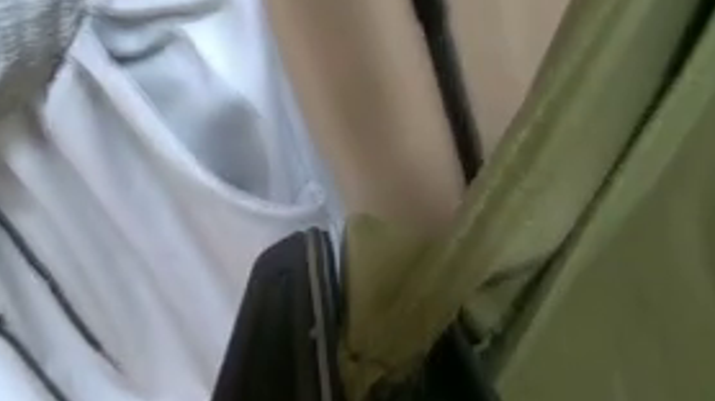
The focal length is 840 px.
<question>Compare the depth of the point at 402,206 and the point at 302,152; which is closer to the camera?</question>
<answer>the point at 302,152</answer>
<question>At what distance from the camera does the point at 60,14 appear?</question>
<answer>0.322 metres</answer>
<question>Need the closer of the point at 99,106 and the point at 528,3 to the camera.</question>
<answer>the point at 99,106</answer>
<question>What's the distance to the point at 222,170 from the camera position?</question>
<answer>0.364 metres</answer>
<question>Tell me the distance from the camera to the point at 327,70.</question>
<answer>0.975 metres</answer>
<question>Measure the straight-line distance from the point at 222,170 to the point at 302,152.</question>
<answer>0.039 metres</answer>
